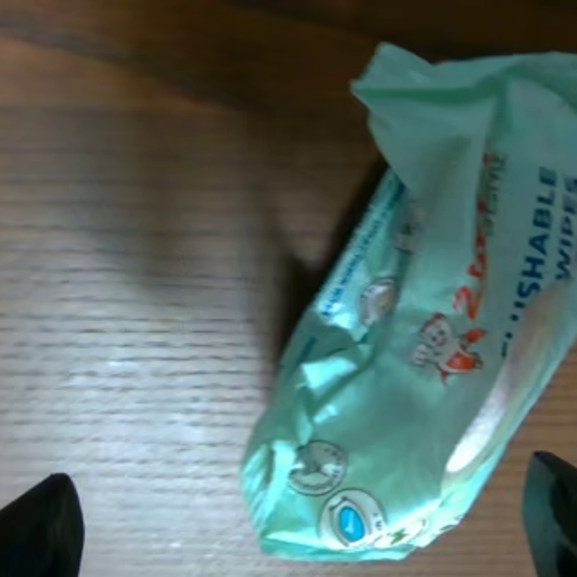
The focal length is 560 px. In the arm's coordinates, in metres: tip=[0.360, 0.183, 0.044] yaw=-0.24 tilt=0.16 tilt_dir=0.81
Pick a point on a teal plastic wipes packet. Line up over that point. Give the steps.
Teal plastic wipes packet: at (531, 146)
Going straight down, the gripper lands at: (278, 460)
Offset right in the picture ≈ 0.043 m
Offset up in the picture ≈ 0.060 m
Picture right, in the arm's axes = (cos(yaw), sin(yaw)) = (cos(-0.24), sin(-0.24)) = (0.971, -0.238)
Picture up, in the arm's axes = (-sin(yaw), cos(yaw)) = (0.238, 0.971)
Move = offset right × picture right + offset up × picture up = 0.043 × (0.971, -0.238) + 0.060 × (0.238, 0.971) = (0.056, 0.048) m
Goal = tip + move = (0.360, 0.183) + (0.056, 0.048) = (0.416, 0.231) m
Distance to move = √(0.056² + 0.048²) = 0.074 m
Lined up before moving (within 0.02 m)? 0.074 ≥ 0.02, so no
